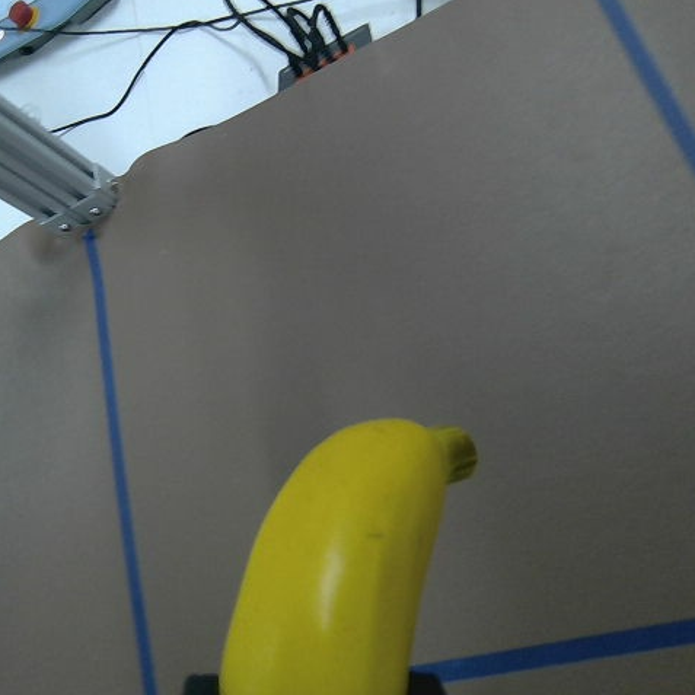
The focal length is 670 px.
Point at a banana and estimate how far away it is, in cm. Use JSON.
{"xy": [325, 615], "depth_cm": 13.7}
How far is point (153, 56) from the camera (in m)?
0.75
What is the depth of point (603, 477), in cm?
33.2
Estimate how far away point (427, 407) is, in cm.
38.4
